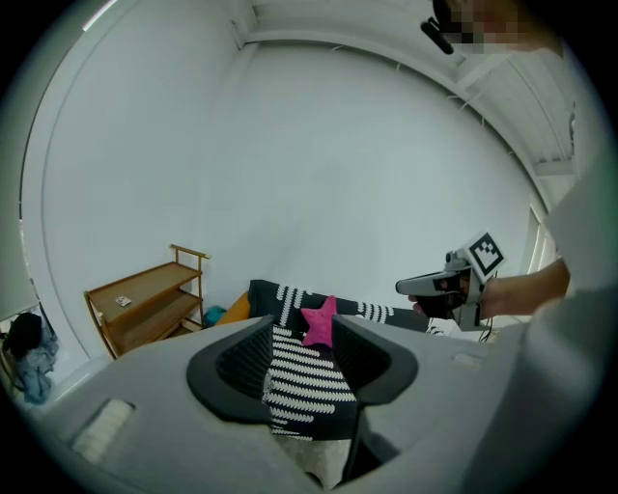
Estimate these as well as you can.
What's the depth to point column 426, row 240?
A: 267 mm B: 627 mm C: 409 mm D: 959 mm
Answer:
D
If I'm looking through this camera, how far away is the blanket at column 299, row 376?
A: 2592 mm B: 1273 mm C: 5276 mm D: 625 mm
Answer:
D
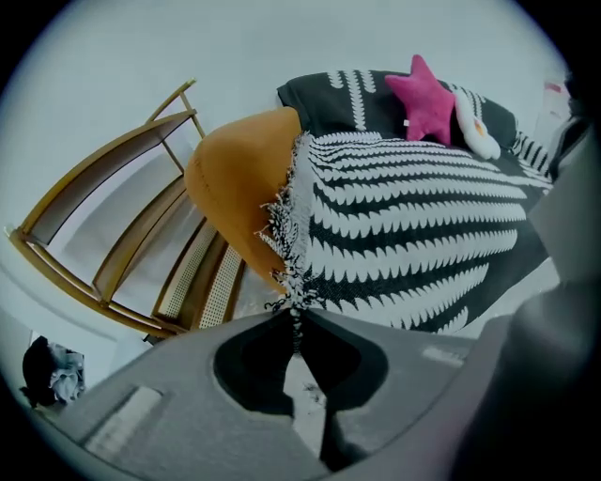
What's the depth to the black-and-white patterned blanket at column 403, row 216?
A: 131 mm B: 205 mm C: 498 mm D: 319 mm
Answer:
B
If I'm looking through this camera, how far away is the orange-armed sofa at column 238, row 178?
A: 226 mm B: 78 mm C: 385 mm D: 133 mm
Answer:
D
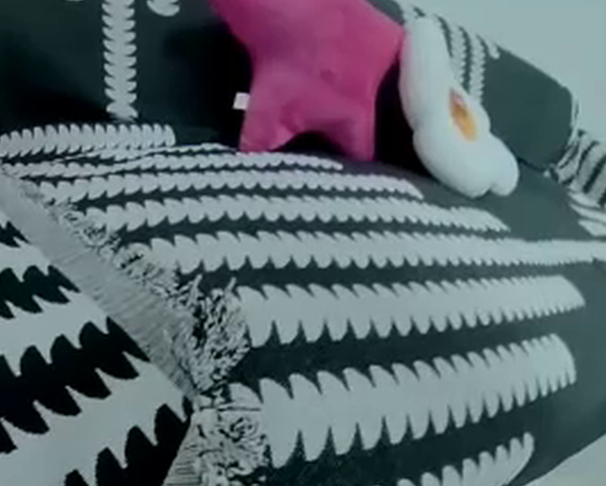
What's the depth to the black-and-white fringed blanket at column 400, row 321?
A: 159 mm B: 105 mm C: 241 mm D: 70 mm
Answer:
C
If I'm looking through this camera, how far away is point column 337, row 446?
A: 365 mm B: 240 mm C: 158 mm D: 104 mm
Answer:
C
